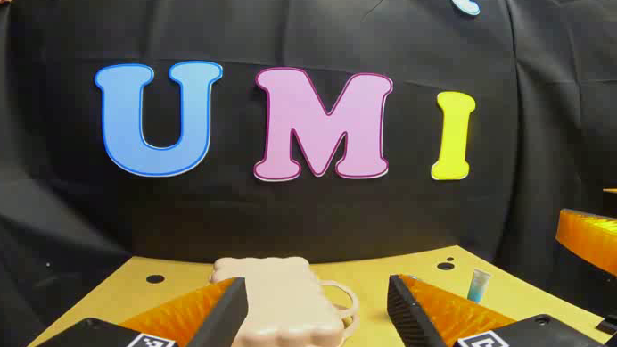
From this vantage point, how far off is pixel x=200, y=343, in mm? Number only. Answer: 80
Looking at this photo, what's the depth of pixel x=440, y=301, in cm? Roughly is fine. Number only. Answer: 11
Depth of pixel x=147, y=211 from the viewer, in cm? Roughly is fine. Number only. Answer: 73
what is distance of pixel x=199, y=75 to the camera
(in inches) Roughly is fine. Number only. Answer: 25
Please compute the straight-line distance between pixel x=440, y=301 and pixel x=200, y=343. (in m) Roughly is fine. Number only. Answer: 0.10
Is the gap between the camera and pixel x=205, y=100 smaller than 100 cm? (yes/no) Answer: Yes.
